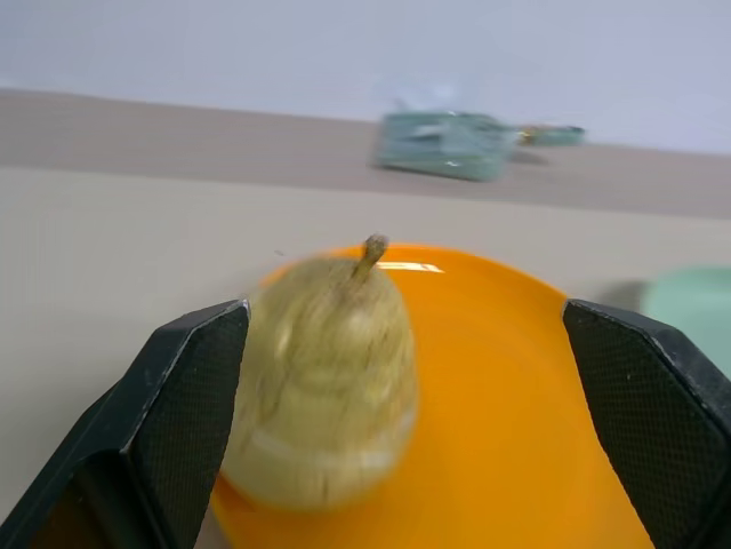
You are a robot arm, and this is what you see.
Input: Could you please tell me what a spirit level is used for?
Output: A spirit level is used to check whether a surface is perfectly horizontal or vertical.
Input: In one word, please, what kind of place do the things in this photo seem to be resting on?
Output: Tabletop
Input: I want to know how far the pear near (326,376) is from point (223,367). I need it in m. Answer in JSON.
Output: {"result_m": 0.041}
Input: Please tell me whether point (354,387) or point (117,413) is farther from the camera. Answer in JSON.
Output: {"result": "point (354,387)"}
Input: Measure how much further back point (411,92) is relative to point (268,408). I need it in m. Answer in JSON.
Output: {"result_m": 0.392}
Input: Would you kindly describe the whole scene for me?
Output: A greenish-yellow pear with a brown stem sits on a bright orange plate, between the two dark jaws of a gripper. Behind it, a teal item that looks wrapped in clear plastic lies on a pale surface. Part of a light green object shows at the right edge.
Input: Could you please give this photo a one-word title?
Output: Pear
